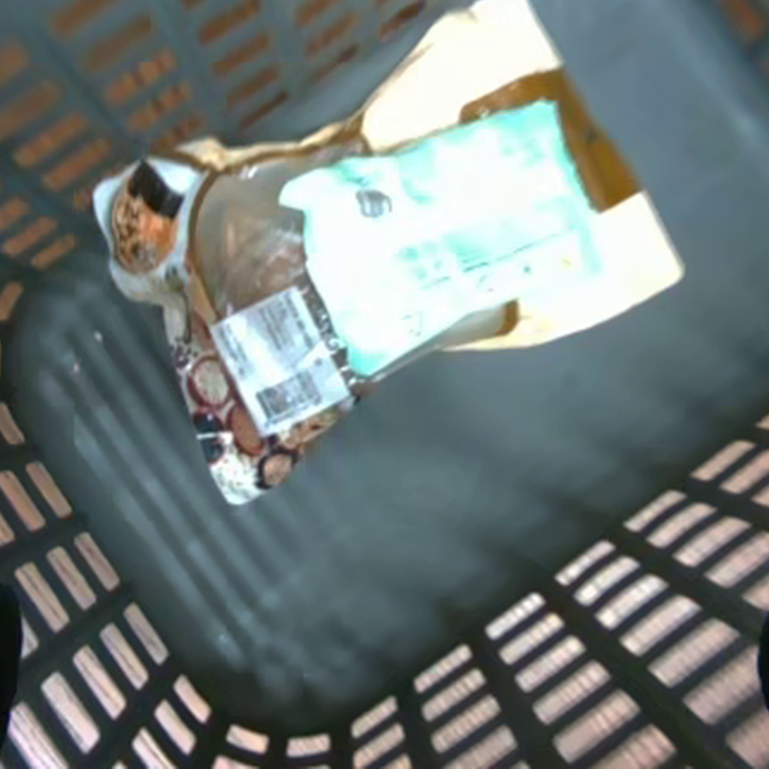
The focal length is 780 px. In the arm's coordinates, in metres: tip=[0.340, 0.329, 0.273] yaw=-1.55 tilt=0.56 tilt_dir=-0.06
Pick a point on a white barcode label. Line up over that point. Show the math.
White barcode label: at (271, 347)
Going straight down, the gripper lands at: (350, 473)
Offset right in the image: about -0.032 m
Offset up in the image: about 0.052 m
Image right, in the arm's axes = (cos(yaw), sin(yaw)) = (cos(-1.55), sin(-1.55)) = (0.021, -1.000)
Image up, in the arm's axes = (-sin(yaw), cos(yaw)) = (1.000, 0.021)
Move = offset right * image right + offset up * image up = -0.032 * (0.021, -1.000) + 0.052 * (1.000, 0.021) = (0.051, 0.033) m
New position = tip + move = (0.340, 0.329) + (0.051, 0.033) = (0.391, 0.362) m
Distance to move = sqrt(0.051^2 + 0.033^2) = 0.061 m
Lined up before the move (within 0.02 m)? 0.061 >= 0.02, so no
